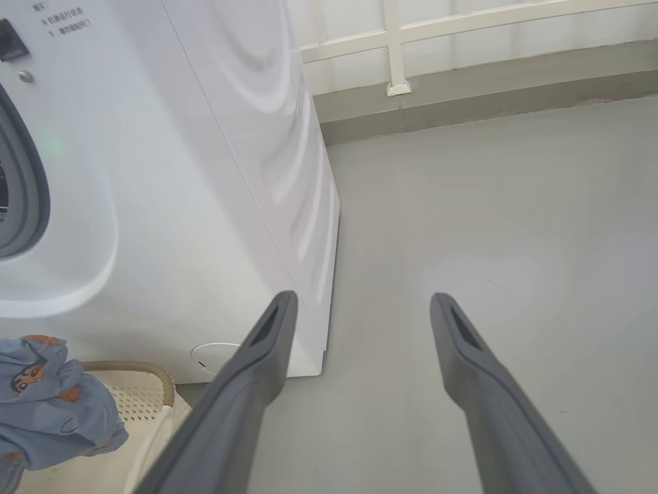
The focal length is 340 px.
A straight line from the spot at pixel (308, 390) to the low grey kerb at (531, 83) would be 1011 millimetres long.
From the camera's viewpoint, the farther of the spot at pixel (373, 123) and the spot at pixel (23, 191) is the spot at pixel (373, 123).
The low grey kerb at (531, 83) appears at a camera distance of 937 millimetres.
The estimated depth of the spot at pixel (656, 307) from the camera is 450 millimetres.
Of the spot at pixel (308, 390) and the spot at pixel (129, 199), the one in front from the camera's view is the spot at pixel (129, 199).
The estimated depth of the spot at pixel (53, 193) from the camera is 317 millimetres.
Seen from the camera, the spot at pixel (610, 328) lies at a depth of 446 millimetres.
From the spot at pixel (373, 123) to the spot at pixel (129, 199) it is 880 millimetres.
